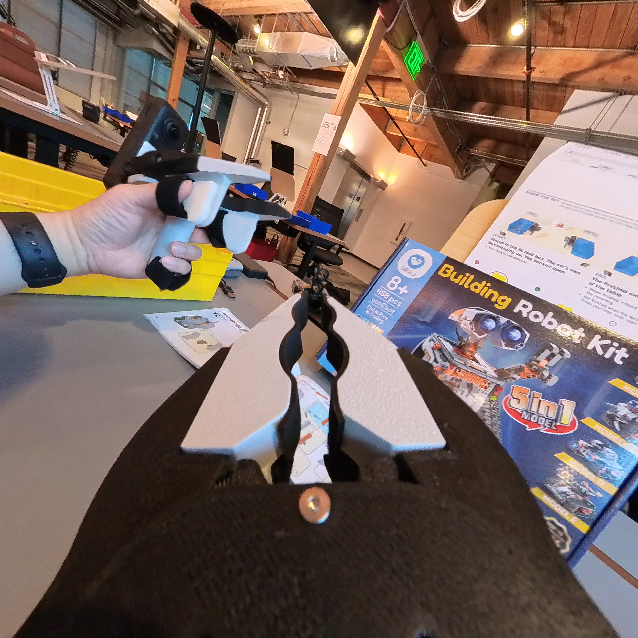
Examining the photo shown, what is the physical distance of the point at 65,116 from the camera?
1.259 metres

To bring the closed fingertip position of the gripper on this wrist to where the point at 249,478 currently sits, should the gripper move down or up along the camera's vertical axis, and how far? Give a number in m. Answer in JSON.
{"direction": "down", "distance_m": 0.047}

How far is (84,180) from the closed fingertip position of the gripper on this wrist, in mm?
482

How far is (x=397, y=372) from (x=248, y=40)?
670.6cm

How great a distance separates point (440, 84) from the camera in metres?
3.969

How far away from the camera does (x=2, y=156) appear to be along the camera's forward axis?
0.350 m

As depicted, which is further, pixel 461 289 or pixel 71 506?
pixel 461 289

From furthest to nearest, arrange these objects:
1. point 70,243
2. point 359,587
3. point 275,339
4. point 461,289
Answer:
point 461,289, point 70,243, point 275,339, point 359,587

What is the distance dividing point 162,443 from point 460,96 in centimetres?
641.1

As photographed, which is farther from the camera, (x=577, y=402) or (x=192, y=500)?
(x=577, y=402)

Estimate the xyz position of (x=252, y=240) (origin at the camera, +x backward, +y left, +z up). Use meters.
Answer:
(-3.012, 0.746, 0.881)

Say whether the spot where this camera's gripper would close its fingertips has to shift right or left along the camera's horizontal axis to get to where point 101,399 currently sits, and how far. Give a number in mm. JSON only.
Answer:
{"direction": "left", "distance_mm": 182}

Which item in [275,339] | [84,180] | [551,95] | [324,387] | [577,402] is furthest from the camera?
[551,95]

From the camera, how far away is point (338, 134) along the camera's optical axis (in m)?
3.287

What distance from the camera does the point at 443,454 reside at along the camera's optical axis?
0.062 meters

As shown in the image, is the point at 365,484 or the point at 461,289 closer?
the point at 365,484

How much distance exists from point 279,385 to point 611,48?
4792 millimetres

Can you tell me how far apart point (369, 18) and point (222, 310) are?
154.89 inches

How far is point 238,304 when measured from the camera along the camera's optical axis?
491 mm

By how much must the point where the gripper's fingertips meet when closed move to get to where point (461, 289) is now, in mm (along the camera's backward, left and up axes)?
(-186, -182, 25)

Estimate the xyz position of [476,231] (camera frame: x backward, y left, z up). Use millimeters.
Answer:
(-428, -251, 140)

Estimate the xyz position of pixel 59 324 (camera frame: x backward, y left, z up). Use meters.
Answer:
(-0.276, 0.267, -0.006)

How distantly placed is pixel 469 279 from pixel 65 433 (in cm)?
42.2

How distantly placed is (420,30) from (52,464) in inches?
195.70

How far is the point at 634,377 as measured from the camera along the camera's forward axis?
25.8cm

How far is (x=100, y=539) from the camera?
4.9 centimetres

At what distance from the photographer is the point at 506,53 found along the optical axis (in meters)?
3.251
